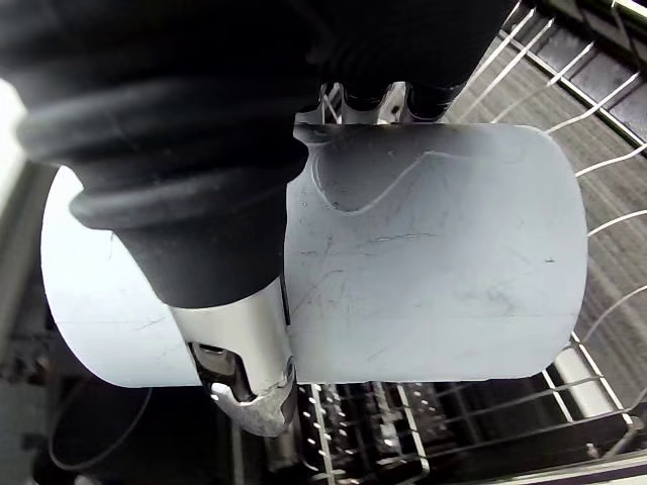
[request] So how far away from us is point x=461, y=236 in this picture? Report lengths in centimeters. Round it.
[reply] 8 cm
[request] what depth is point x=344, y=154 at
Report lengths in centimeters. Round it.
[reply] 8 cm
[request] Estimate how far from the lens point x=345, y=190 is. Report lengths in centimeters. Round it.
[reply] 8 cm
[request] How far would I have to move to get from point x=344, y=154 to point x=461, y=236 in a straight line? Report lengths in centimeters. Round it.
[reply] 4 cm
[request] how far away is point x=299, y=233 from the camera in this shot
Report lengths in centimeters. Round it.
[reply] 8 cm
